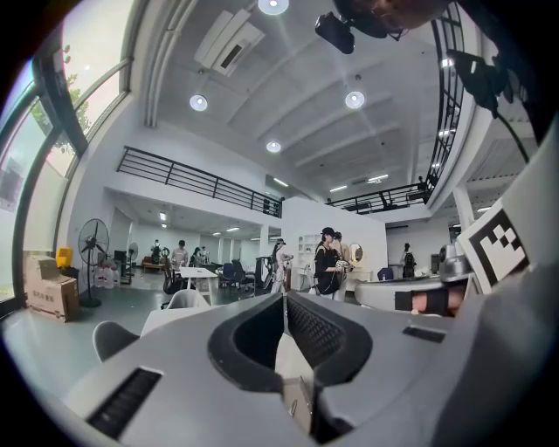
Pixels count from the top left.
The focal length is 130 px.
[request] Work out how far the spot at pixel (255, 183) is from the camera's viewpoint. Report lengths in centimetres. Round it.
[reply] 512 cm
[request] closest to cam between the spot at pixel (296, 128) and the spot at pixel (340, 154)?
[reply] the spot at pixel (296, 128)
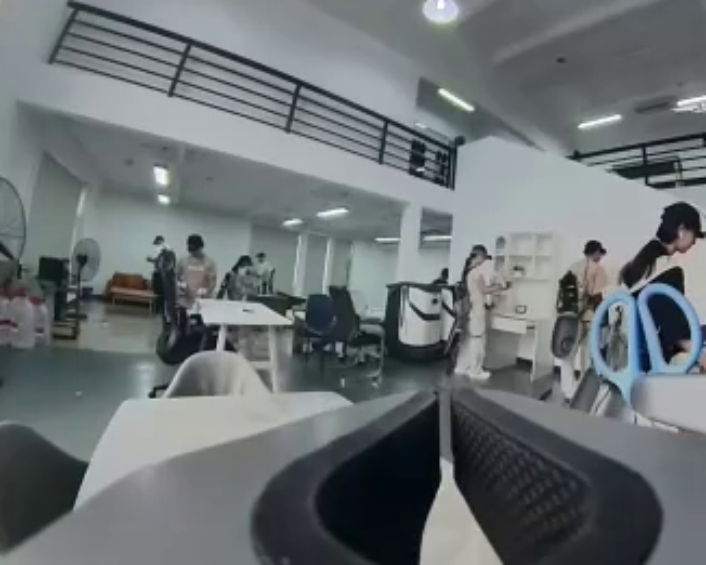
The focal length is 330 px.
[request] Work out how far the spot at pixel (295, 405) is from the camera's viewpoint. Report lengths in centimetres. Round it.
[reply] 97 cm
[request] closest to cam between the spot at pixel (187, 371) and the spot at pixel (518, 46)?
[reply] the spot at pixel (187, 371)
